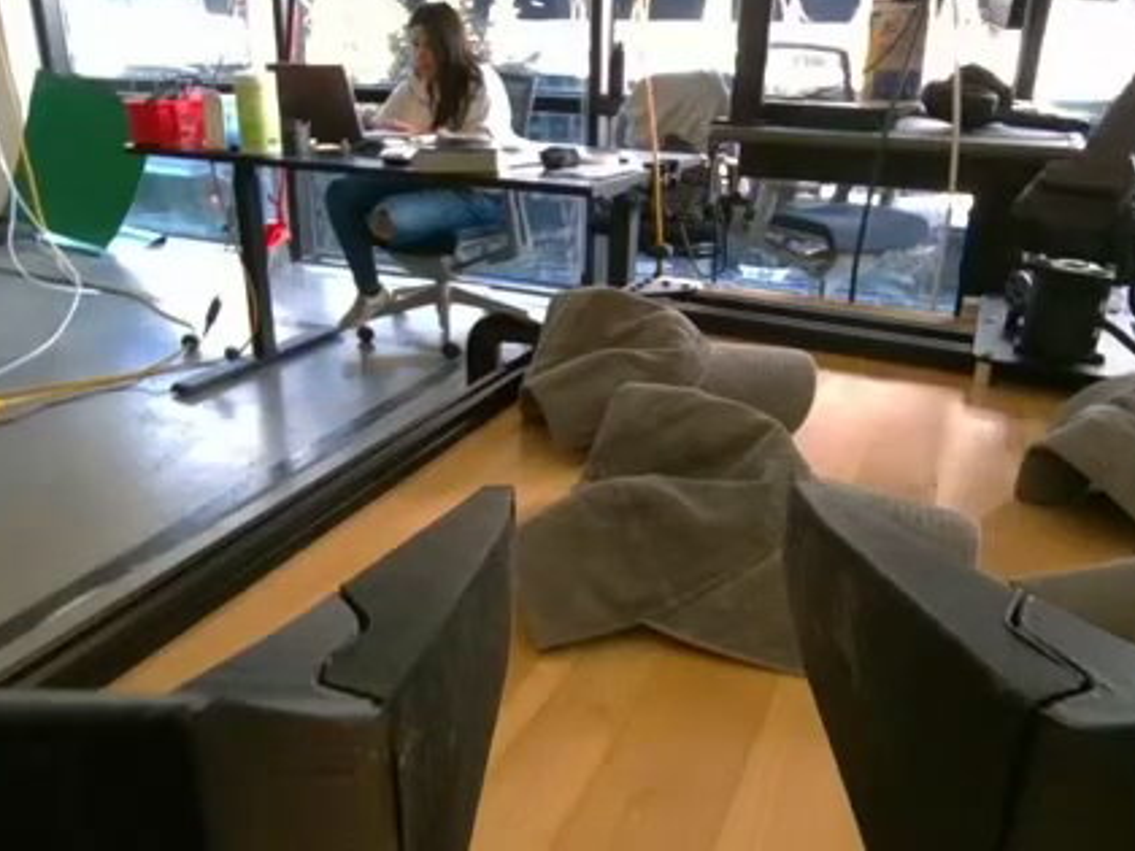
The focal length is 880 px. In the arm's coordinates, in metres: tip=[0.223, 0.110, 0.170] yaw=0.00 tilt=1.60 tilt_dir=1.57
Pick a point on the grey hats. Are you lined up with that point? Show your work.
Grey hats: at (706, 514)
Where the gripper would land, going straight down: below the image
Offset right in the image ~ 0.051 m
Offset up in the image ~ 0.257 m
Image right, in the arm's axes = (cos(yaw), sin(yaw)) = (cos(0.00), sin(0.00)) = (1.000, 0.000)
Image up, in the arm's axes = (-sin(yaw), cos(yaw)) = (0.000, 1.000)
Move = offset right * image right + offset up * image up = 0.051 * (1.000, 0.000) + 0.257 * (0.000, 1.000) = (0.051, 0.257) m
Goal = tip + move = (0.223, 0.110) + (0.051, 0.257) = (0.274, 0.367) m
Distance to move = sqrt(0.051**2 + 0.257**2) = 0.262 m
Lined up (within 0.02 m)? 0.262 >= 0.02, so no
